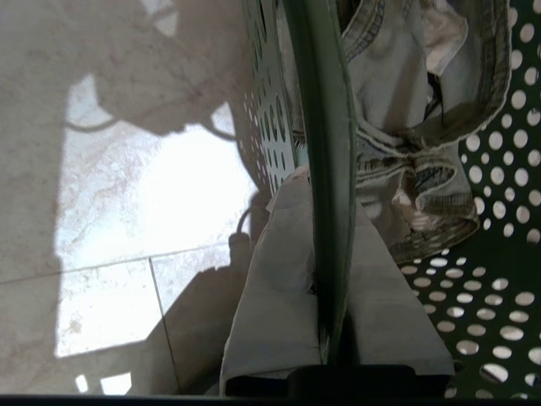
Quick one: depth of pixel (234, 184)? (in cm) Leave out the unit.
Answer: 52.7
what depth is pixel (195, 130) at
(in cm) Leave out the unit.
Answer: 50.5
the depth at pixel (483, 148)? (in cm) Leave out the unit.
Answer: 29.5
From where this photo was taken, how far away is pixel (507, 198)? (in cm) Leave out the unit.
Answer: 27.9
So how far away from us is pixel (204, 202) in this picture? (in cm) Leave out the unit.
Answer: 52.6
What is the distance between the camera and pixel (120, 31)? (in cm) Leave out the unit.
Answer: 45.9
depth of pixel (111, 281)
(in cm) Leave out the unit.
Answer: 51.9
